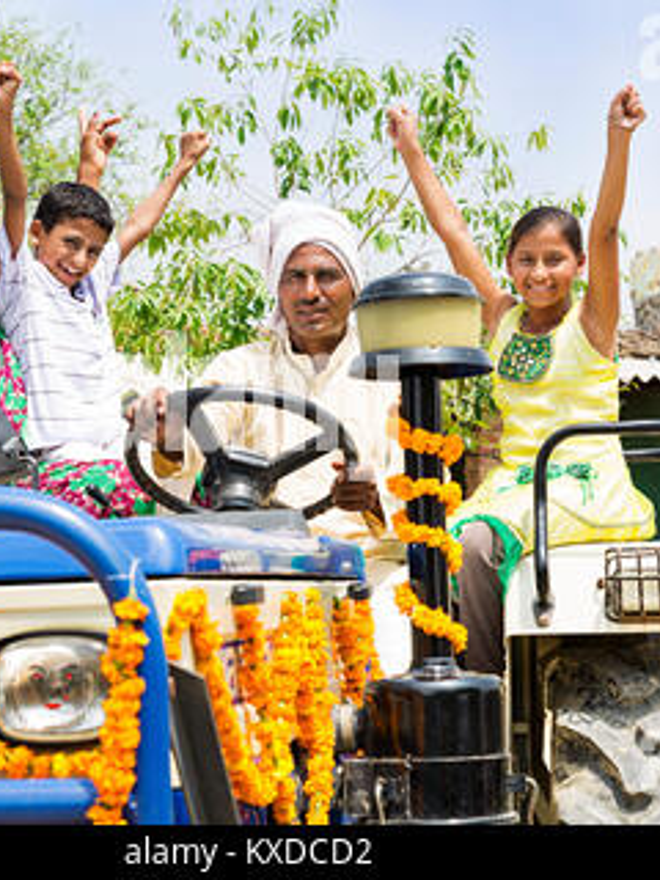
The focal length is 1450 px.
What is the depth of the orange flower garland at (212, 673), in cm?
219.5
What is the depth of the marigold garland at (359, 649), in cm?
292.4
